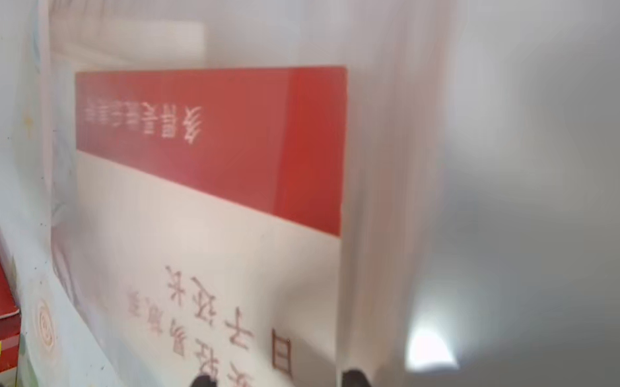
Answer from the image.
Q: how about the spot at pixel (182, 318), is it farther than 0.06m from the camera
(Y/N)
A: Y
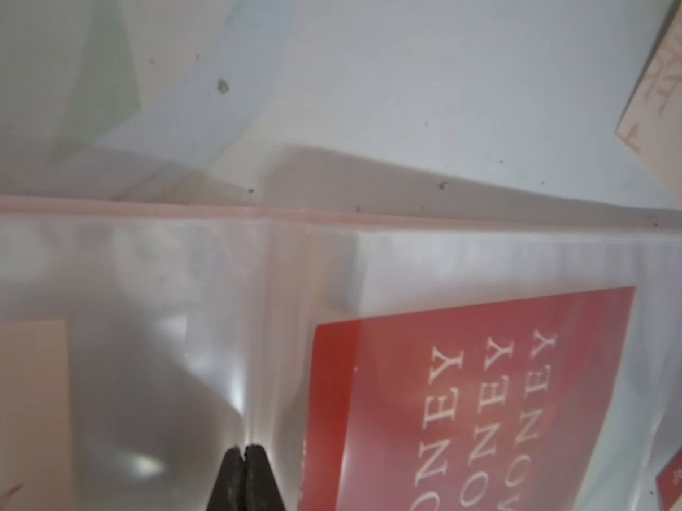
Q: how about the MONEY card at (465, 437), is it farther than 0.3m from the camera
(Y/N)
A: N
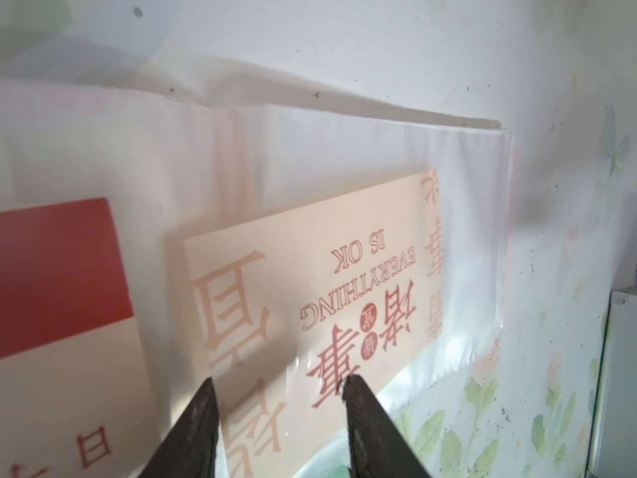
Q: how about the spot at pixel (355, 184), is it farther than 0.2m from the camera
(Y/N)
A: N
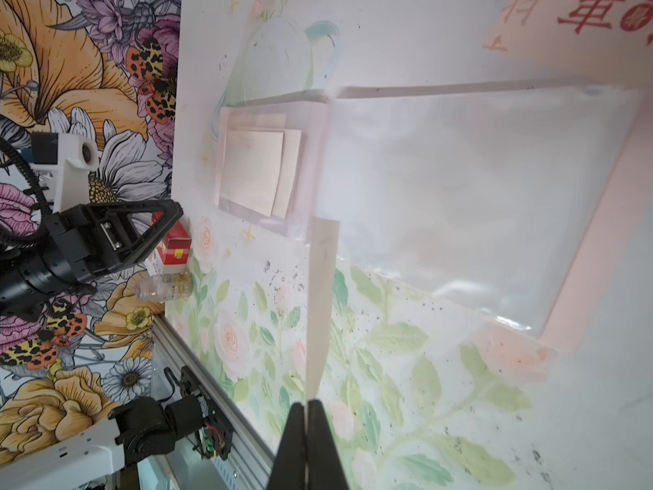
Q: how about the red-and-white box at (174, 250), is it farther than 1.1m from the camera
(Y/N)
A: N
